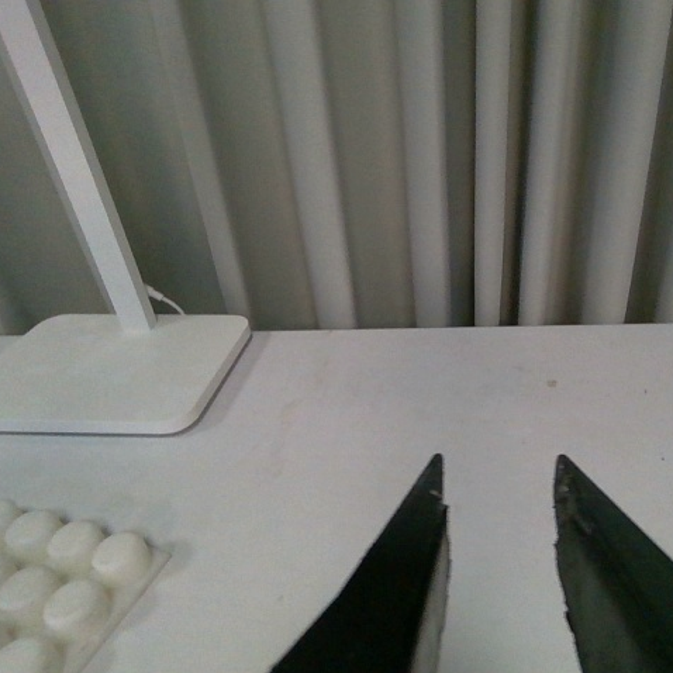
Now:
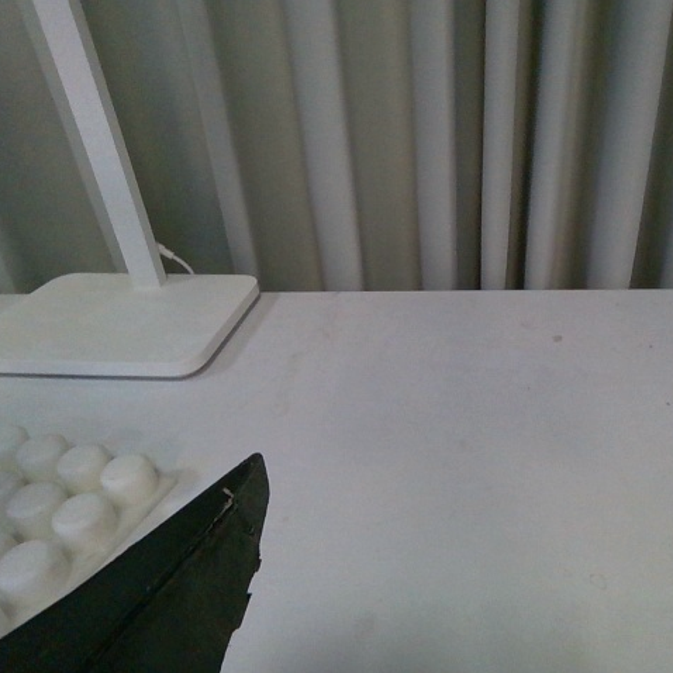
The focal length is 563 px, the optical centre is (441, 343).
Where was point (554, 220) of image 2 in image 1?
[548, 255]
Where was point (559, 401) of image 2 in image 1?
[554, 457]
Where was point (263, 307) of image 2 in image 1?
[255, 350]
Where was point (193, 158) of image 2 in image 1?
[180, 195]
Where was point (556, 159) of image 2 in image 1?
[550, 197]
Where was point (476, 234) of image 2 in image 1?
[470, 267]
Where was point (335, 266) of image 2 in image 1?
[327, 300]
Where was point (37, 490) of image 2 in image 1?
[28, 577]
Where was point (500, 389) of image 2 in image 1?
[495, 443]
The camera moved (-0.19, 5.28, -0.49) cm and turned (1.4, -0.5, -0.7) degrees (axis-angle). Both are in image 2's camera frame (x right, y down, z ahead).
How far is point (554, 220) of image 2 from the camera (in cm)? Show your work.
Same point in image 1: (548, 255)
Lens distortion: small
Without the rotation = (548, 255) rotated by (-1.4, 0.5, 0.7) degrees = (554, 270)
Parallax in y = 270 - 220 = 50 px
Pixels from centre = 270 - 343 = -73 px
Depth = (focal length * move down - pixels from centre * move ahead) / parallax = (563 * 5.28 - (-73) * (-0.49)) / 50 = (2972.64 - 35.77) / 50 = 2936.87 / 50 = 58.7 cm
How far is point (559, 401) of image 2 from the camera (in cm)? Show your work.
Same point in image 1: (554, 457)
Lens distortion: small
Without the rotation = (554, 457) rotated by (-1.4, 0.5, 0.7) degrees = (558, 473)
Parallax in y = 473 - 401 = 72 px
Pixels from centre = 473 - 343 = 130 px
Depth = (focal length * move down - pixels from centre * move ahead) / parallax = (563 * 5.28 - 130 * (-0.49)) / 72 = (2972.64 - (-63.7)) / 72 = 3036.34 / 72 = 42.2 cm
